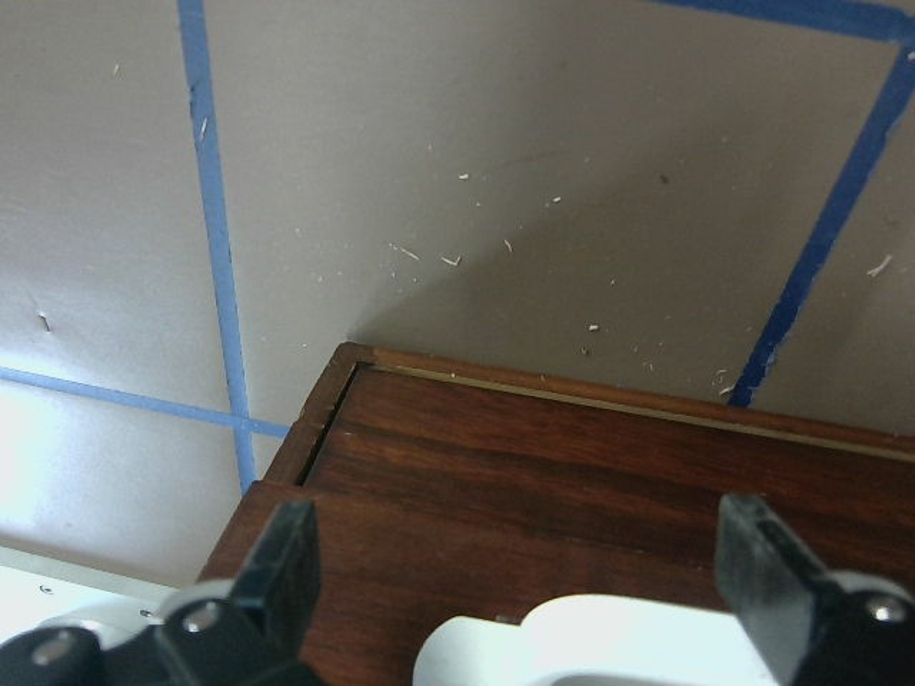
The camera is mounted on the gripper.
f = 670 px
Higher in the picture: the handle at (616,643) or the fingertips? The fingertips
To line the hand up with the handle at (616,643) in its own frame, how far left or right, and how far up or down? Right by 1.1 in, then down by 1.9 in
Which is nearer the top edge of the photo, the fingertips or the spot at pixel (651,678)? The fingertips
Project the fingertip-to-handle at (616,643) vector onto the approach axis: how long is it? 0.6 in
